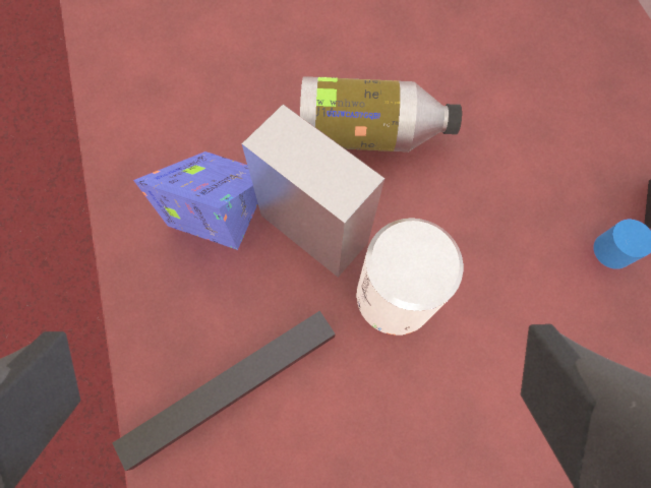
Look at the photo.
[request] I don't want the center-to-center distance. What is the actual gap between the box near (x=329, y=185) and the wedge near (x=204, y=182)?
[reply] 0.3 in
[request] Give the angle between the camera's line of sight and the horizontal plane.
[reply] 70°
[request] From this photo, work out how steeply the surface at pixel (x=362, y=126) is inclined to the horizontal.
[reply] 53°
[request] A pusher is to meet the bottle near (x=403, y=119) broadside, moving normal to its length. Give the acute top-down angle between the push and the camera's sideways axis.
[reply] 89°
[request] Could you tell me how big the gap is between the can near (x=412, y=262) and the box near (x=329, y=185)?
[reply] 0.7 in
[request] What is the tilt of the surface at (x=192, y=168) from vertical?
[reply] 43°
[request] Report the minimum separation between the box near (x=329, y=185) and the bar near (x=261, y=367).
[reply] 1.6 in
